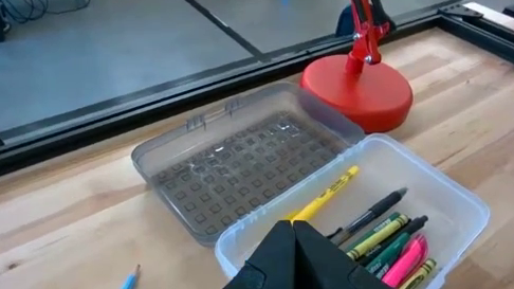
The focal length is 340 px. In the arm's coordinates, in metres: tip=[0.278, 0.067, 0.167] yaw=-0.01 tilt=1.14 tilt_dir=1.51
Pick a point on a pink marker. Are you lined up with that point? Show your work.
Pink marker: pixel (402, 264)
Where the gripper would land if lowered vertically: below the picture
Offset right in the picture: about 0.120 m
Offset up in the picture: about 0.087 m
Picture right, in the arm's axes = (cos(yaw), sin(yaw)) = (cos(-0.01), sin(-0.01)) = (1.000, -0.010)
Picture up, in the arm's axes = (-sin(yaw), cos(yaw)) = (0.010, 1.000)
Move = offset right * picture right + offset up * picture up = 0.120 * (1.000, -0.010) + 0.087 * (0.010, 1.000) = (0.121, 0.086) m
Goal = tip + move = (0.278, 0.067) + (0.121, 0.086) = (0.399, 0.153) m
Length of the move = sqrt(0.121^2 + 0.086^2) = 0.148 m
Lined up (within 0.02 m)? 0.148 >= 0.02, so no
